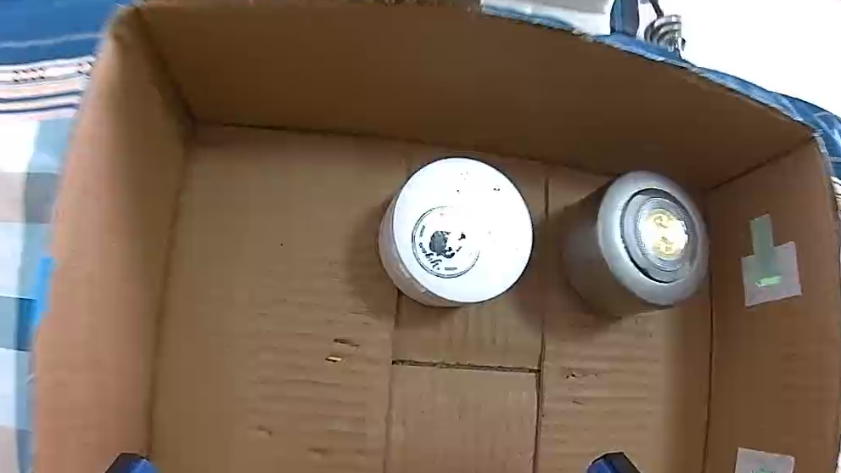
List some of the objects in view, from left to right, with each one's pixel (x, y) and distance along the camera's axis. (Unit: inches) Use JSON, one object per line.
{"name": "white round container", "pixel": [457, 232], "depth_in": 9.0}
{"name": "white and black round object", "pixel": [638, 243], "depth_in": 8.5}

